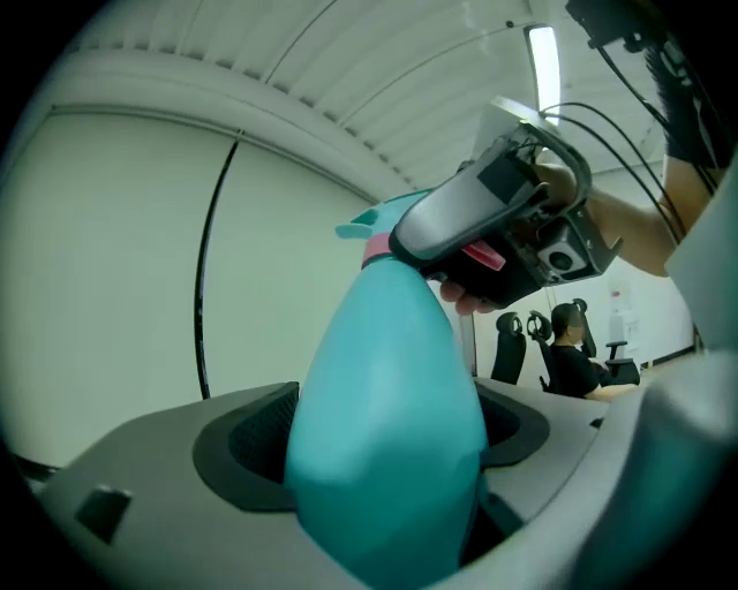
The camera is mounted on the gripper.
**Question:** Which has more distance from the camera: the point at <294, 219> or the point at <256, 326>?
**Answer:** The point at <294, 219>

**Question:** Q: distance between the point at <226, 207> and the point at <340, 277>? (Unit: centimeters)
**Answer:** About 92.2 centimetres

**Question:** What's the as-the-crow-flies distance from the point at <318, 163> to the point at <397, 371>? (Unit: centimeters)
**Answer:** About 180.6 centimetres

**Question:** From the point at <256, 326>, how far is the point at <294, 219>? (Unit: centimeters)
**Answer:** About 77.5 centimetres

**Question:** What depth would a depth sensor at the camera report for the point at <449, 166>? (Unit: centimeters)
**Answer:** About 178.2 centimetres

